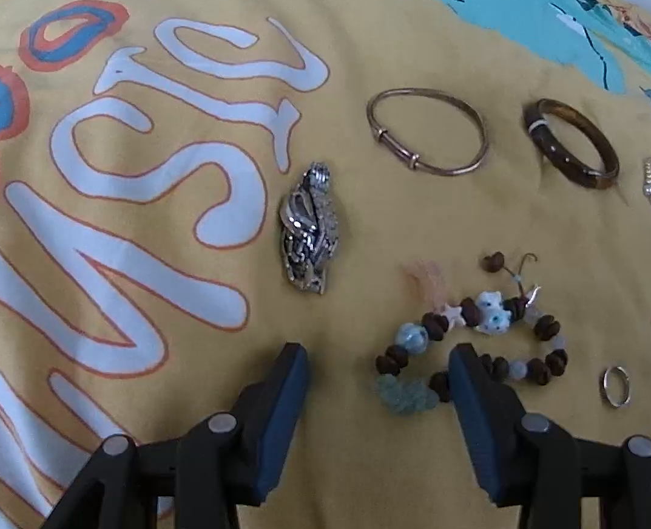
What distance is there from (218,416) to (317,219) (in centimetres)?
7.8

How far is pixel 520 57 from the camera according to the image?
0.745 feet

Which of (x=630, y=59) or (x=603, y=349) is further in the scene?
(x=630, y=59)

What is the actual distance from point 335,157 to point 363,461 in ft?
0.380

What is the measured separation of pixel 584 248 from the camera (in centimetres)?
15.4

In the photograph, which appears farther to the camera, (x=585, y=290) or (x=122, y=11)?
(x=122, y=11)

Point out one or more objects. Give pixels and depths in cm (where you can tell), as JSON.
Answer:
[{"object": "brown bangle", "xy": [573, 146]}, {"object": "thin gold bangle", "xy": [426, 141]}, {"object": "silver watch", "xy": [311, 228], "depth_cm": 13.2}]

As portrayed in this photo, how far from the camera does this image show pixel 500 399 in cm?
8.1

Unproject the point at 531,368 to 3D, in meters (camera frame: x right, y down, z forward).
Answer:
(0.075, 0.039, 0.119)

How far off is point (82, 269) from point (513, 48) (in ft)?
1.030

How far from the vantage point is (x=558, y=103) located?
0.202 m

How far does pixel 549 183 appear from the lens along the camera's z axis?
17.0 cm

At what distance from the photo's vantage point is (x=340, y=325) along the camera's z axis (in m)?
0.118

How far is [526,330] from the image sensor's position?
0.129 m

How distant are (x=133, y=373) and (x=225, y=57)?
154 mm

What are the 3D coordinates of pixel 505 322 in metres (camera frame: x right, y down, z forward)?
(0.066, 0.022, 0.125)

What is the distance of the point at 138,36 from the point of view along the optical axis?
0.167 metres

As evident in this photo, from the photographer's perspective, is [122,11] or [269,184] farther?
[122,11]
